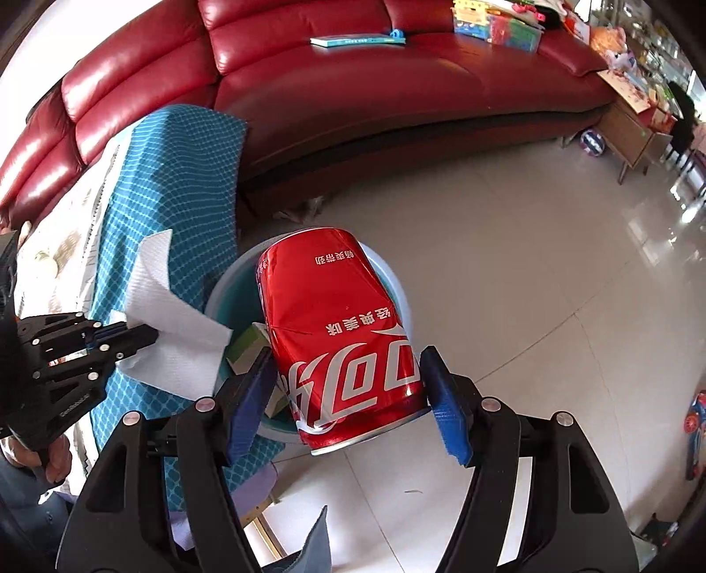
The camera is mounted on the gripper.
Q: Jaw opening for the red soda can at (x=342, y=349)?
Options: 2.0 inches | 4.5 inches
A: 2.0 inches
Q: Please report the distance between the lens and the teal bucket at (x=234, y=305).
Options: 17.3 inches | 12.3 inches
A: 12.3 inches
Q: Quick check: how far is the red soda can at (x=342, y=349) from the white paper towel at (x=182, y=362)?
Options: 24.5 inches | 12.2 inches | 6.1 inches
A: 6.1 inches
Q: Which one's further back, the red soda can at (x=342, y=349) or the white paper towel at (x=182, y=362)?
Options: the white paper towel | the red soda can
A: the white paper towel
